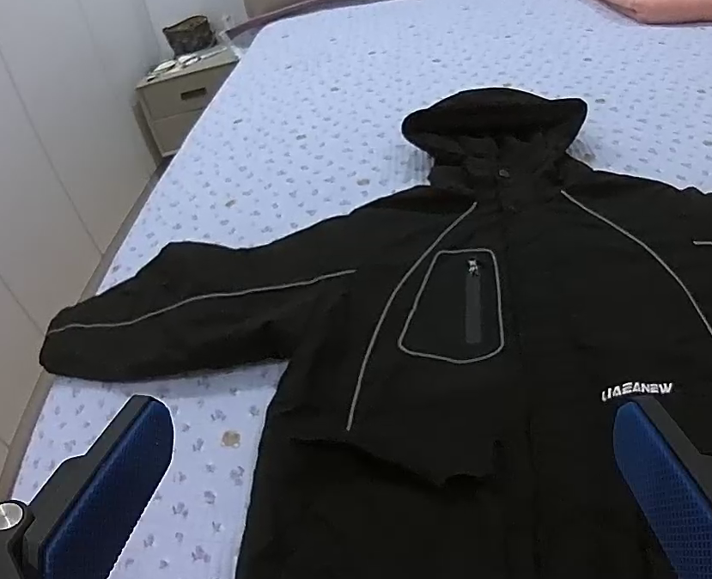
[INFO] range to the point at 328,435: 484 mm
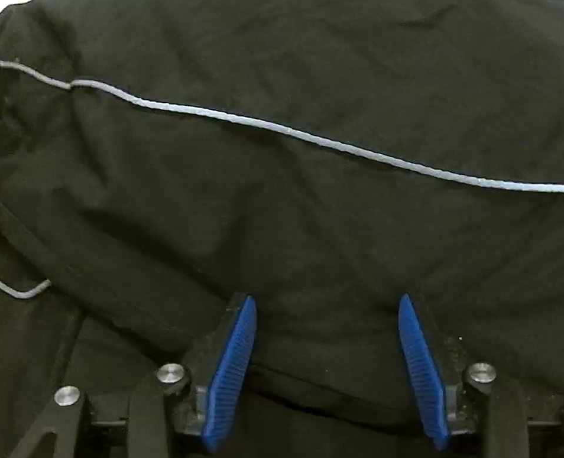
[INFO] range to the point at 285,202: 122 mm
